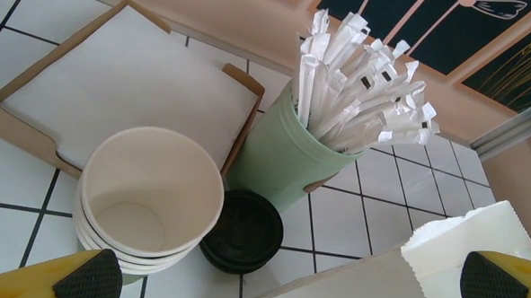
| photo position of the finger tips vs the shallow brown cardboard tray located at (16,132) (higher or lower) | Lower. |
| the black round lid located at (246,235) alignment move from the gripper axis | Left 0.05 metres, then down 0.20 metres. |
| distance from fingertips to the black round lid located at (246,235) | 0.31 metres. |
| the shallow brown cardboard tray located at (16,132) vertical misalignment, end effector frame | Down 0.06 metres. |
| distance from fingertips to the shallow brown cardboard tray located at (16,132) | 0.33 metres. |
